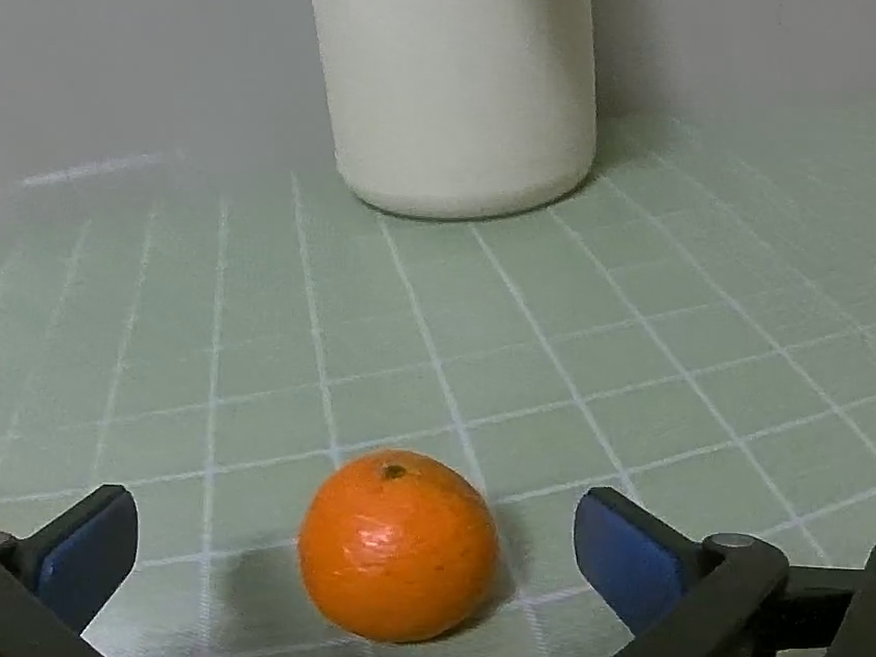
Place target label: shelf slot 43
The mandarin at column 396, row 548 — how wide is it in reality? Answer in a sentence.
A gripper closing on the mandarin at column 396, row 548 needs an opening of about 1.7in.
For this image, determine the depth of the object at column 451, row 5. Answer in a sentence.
Along the camera's viewing axis, the object at column 451, row 5 is 11.6in out.
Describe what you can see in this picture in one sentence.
An orange citrus fruit sits between two gripper fingers on a pale green checked surface, with a cream-coloured rounded container standing behind it.
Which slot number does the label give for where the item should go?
The label says the item should go in shelf slot 43.
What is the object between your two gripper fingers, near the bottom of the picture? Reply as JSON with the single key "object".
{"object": "orange citrus fruit"}
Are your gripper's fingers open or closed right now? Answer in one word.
Open
